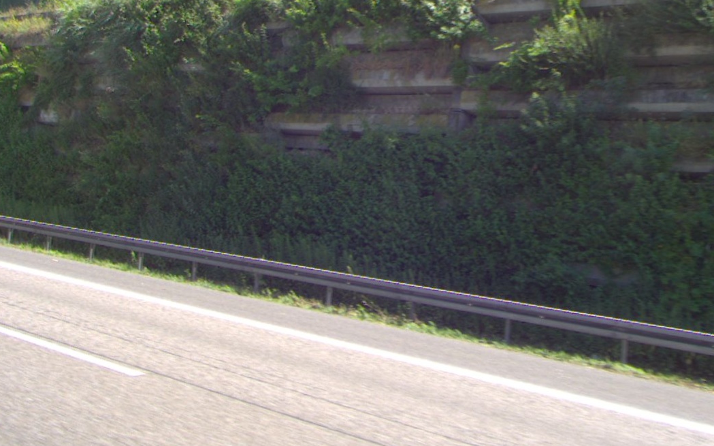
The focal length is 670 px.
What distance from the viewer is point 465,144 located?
16288 millimetres

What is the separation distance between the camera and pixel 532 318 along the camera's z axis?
457 inches

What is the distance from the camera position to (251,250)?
17.7 meters

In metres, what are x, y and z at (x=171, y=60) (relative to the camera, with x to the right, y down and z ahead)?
(-6.08, -5.11, 22.11)

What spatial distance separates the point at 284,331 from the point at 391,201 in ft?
22.0

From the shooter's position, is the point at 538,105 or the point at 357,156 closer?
the point at 538,105

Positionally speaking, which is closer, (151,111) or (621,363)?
(621,363)

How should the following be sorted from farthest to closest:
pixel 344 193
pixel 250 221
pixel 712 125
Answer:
pixel 250 221
pixel 344 193
pixel 712 125

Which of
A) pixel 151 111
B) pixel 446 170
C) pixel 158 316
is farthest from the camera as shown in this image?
pixel 151 111

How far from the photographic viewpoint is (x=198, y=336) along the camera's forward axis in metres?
8.68

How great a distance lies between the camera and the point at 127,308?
1044cm

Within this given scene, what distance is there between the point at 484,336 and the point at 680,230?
4.35 meters

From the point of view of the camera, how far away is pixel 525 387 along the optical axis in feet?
27.8

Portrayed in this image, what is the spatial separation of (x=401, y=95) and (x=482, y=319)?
23.8 feet

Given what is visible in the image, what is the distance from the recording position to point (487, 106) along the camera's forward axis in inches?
643

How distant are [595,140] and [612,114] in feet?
2.10

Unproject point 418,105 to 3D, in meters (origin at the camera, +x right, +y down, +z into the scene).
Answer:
(1.60, -2.94, 17.62)

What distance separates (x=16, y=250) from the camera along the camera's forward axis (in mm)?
18086

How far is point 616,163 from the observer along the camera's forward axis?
14.2 m

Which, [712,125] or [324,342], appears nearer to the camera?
[324,342]

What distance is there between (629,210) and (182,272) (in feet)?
37.2

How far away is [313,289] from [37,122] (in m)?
15.8

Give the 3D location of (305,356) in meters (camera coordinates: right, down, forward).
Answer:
(-0.62, 1.58, 8.21)
